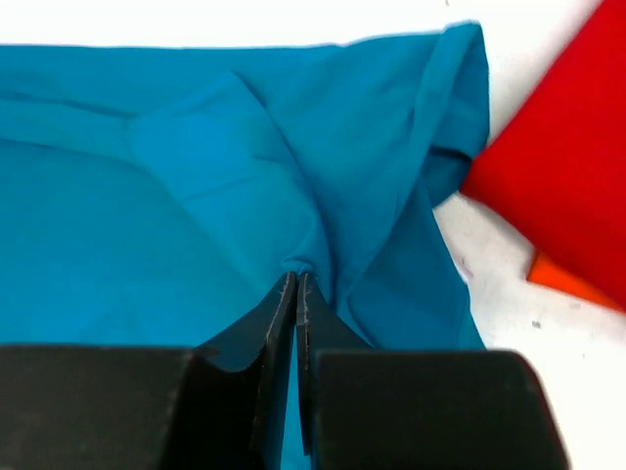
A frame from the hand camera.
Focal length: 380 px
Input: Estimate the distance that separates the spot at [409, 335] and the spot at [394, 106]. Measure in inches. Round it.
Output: 5 in
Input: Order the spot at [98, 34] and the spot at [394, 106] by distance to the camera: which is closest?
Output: The spot at [394, 106]
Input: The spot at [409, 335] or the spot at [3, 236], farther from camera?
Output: The spot at [3, 236]
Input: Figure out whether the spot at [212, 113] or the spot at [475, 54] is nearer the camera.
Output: The spot at [475, 54]
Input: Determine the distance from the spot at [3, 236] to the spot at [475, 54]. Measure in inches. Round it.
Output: 14 in
